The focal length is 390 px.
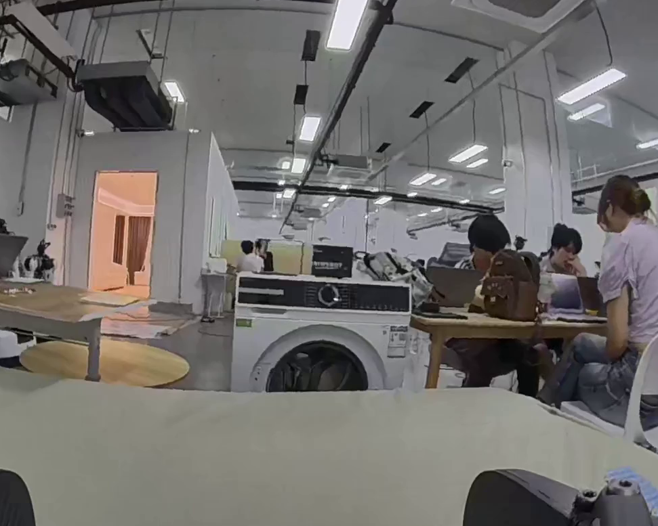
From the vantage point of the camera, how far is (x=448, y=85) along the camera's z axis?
791.4 cm

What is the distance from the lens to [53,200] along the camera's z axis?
189.27 inches

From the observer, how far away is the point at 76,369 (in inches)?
49.30

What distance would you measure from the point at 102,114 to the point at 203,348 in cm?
389.9

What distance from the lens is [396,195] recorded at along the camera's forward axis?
8192 mm

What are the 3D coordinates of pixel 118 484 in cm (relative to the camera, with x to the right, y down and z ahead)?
(-26.2, 29.1, 39.2)

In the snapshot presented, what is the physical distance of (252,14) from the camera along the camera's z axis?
5635mm

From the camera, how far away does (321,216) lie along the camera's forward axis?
800.6 cm

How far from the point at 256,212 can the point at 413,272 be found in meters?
6.622

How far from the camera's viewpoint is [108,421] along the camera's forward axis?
0.581 m

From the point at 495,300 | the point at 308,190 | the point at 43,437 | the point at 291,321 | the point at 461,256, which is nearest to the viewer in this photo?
the point at 43,437

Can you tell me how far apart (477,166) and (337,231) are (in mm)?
3559

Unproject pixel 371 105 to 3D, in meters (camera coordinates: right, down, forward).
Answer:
(1.086, -3.617, 8.502)

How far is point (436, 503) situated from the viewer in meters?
0.444

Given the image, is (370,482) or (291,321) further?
(291,321)

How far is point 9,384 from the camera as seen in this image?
629 millimetres

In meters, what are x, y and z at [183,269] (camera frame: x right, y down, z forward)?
(-2.298, 0.084, 5.802)

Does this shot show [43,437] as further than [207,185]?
No

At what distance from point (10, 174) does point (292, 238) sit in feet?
17.804

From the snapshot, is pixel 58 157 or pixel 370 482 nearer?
pixel 370 482

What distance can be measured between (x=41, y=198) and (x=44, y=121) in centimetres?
130.1

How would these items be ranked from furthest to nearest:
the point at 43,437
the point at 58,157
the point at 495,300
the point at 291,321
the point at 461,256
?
the point at 58,157 → the point at 461,256 → the point at 495,300 → the point at 291,321 → the point at 43,437

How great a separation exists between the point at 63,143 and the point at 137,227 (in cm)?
196.9
